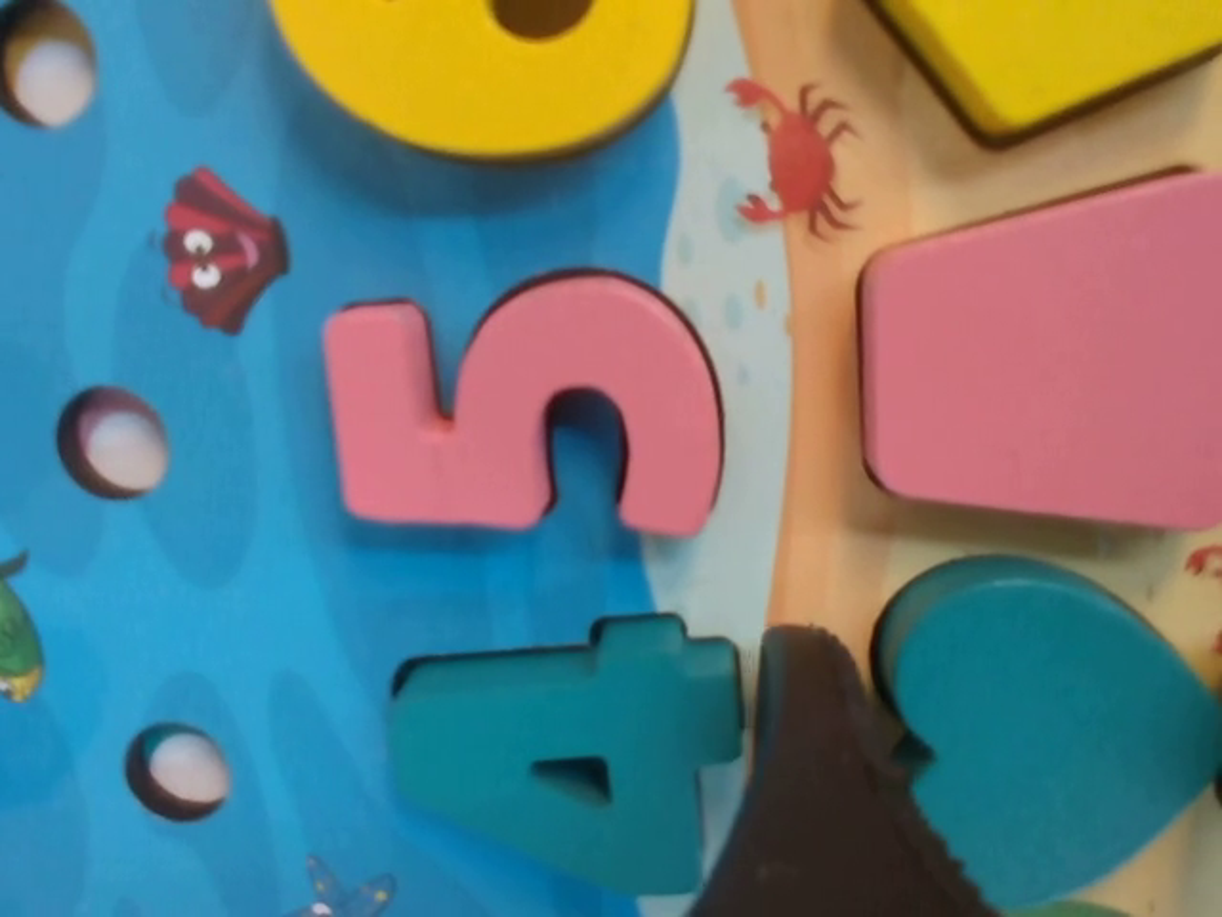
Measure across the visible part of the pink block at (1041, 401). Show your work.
True size ≈ 2.8 cm
Endpoints: (1041, 211), (1041, 512)
Apparent size = 512 − 211 = 301 px
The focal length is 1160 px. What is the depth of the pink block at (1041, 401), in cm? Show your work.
Depth = focal length × true size / apparent size = 1160 × 2.8 / 301 = 10.8 cm
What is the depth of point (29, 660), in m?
0.134
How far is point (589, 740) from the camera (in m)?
0.121
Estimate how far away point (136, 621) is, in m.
0.131
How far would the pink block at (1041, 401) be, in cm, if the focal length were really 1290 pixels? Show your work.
Depth = focal length × true size / apparent size = 1290 × 2.8 / 301 = 12.0 cm
